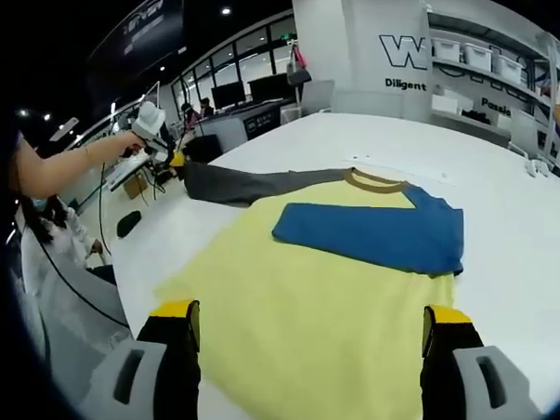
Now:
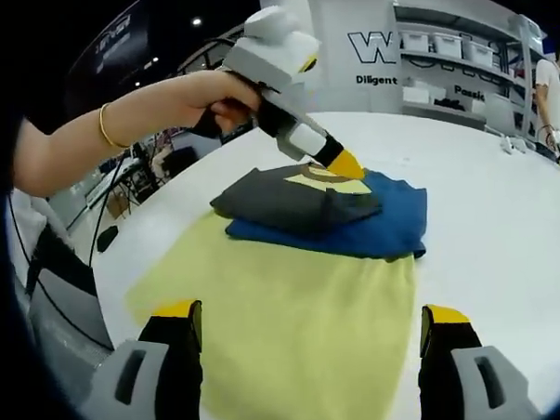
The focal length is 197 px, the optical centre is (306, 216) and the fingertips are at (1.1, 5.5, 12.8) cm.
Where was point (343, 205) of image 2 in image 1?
[388, 218]
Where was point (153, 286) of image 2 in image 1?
[187, 281]
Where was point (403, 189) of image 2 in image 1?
[442, 207]
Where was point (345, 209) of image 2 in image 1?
[389, 222]
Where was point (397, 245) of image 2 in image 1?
[439, 263]
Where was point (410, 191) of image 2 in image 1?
[449, 211]
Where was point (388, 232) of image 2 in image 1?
[431, 250]
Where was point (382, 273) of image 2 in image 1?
[425, 288]
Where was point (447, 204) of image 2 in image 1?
[479, 225]
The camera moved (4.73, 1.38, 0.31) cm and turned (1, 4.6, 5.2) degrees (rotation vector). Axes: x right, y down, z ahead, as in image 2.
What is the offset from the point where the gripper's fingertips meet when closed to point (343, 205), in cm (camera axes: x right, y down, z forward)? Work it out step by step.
Same point in image 1: (388, 218)
Lens distortion: too large to triangulate
Depth by eye: about 28.8 cm
Right of the camera = (x - centre x) * depth / focal length = (343 - 306) * 28.8 / 197 = 5.4 cm
Down from the camera = (y - centre y) * depth / focal length = (205 - 216) * 28.8 / 197 = -1.6 cm
From the fingertips = (right, down, depth) - fingertips = (5.4, -1.6, 28.8) - (1.1, 5.5, 12.8) = (4.3, -7.1, 16.0) cm
Between the fingers? no
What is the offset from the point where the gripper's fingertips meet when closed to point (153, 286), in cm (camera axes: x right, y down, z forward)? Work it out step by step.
Same point in image 1: (187, 281)
Lens distortion: too large to triangulate
Depth by eye: about 21.7 cm
Right of the camera: about -23.3 cm
Down from the camera: about 10.6 cm
From the fingertips = (right, down, depth) - fingertips = (-23.3, 10.6, 21.7) - (1.1, 5.5, 12.8) = (-24.4, 5.1, 8.9) cm
Between the fingers? no
